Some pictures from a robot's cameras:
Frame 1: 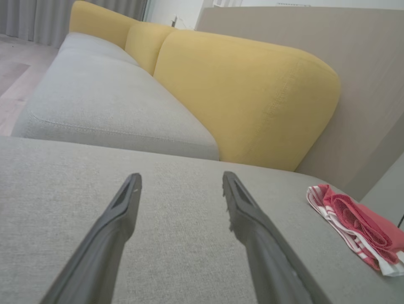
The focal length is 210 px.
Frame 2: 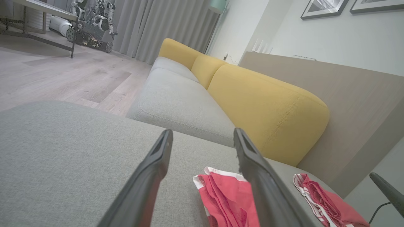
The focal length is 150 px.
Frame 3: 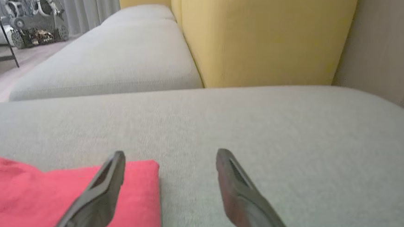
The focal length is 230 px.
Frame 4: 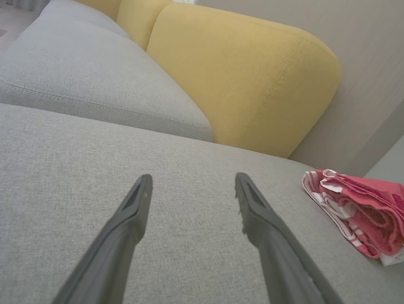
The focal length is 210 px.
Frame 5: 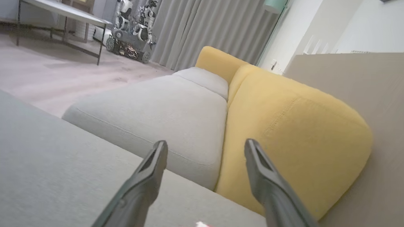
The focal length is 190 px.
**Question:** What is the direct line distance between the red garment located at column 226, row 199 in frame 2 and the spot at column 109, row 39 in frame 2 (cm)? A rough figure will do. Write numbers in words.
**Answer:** Three hundred forty-three centimetres.

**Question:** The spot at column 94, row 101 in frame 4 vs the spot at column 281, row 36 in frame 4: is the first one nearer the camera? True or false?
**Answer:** True.

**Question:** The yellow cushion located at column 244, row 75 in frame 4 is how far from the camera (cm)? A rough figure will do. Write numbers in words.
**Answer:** Sixty-five centimetres.

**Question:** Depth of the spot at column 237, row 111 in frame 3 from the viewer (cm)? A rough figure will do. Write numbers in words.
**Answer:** Thirty-five centimetres.

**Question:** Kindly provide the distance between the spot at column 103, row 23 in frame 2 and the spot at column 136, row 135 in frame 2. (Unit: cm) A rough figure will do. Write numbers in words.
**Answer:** Three hundred twenty-four centimetres.

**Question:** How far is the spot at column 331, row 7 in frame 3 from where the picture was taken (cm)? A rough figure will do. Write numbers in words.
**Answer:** Fifty-three centimetres.

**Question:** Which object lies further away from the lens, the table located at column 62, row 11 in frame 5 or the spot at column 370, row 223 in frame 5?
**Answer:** The table located at column 62, row 11 in frame 5.

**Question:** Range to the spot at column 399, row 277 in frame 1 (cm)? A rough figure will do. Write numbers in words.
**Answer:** Thirty-two centimetres.

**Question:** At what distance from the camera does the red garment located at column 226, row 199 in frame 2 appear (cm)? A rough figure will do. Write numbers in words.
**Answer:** Twenty-three centimetres.

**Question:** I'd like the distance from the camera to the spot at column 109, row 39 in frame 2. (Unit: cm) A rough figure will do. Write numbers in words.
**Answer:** Two hundred seventy-four centimetres.

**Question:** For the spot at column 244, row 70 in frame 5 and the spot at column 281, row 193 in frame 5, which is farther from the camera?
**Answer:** The spot at column 244, row 70 in frame 5.

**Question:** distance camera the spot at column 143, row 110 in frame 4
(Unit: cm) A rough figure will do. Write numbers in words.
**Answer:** Fifty-one centimetres.

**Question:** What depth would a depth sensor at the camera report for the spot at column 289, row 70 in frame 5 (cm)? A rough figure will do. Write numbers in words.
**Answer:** One hundred sixty-four centimetres.

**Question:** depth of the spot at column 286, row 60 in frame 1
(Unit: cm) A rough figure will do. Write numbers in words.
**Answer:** Sixty-two centimetres.

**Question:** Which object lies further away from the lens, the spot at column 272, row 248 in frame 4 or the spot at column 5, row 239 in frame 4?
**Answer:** The spot at column 5, row 239 in frame 4.

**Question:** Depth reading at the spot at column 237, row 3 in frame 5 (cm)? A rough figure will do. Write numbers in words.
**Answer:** Three hundred forty-two centimetres.

